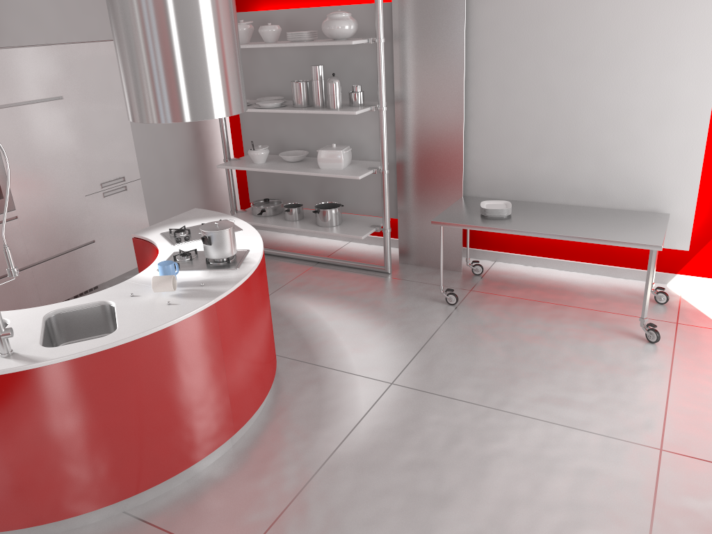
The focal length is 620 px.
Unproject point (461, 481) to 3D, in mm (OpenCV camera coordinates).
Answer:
(508, 1034, 2973)

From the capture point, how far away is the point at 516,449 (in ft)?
10.4

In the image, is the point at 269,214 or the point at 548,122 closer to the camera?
the point at 548,122

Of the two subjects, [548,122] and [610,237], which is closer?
[610,237]

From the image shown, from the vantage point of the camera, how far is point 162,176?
18.9ft

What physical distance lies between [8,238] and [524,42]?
405 centimetres

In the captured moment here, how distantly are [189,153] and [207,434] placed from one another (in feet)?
11.9

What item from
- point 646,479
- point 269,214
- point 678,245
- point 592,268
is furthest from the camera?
point 269,214

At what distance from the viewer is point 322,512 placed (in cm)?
283

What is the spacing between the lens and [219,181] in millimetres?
6451

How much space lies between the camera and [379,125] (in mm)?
4954

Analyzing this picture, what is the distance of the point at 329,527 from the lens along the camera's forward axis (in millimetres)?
2747

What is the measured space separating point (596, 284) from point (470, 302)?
1.09 meters

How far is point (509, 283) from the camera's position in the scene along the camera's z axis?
16.7 ft

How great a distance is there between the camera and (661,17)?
4.07 meters

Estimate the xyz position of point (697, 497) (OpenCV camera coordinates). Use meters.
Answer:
(1.55, 1.05, 2.80)

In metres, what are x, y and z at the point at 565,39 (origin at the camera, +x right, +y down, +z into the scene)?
(1.49, -1.62, 4.39)

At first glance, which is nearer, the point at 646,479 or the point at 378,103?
the point at 646,479

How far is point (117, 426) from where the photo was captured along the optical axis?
2716mm

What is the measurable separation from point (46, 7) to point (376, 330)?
3.39m

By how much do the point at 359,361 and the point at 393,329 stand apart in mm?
505

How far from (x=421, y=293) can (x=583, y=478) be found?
2.28 metres

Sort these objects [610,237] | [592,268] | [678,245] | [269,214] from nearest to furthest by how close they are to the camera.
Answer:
1. [610,237]
2. [678,245]
3. [592,268]
4. [269,214]
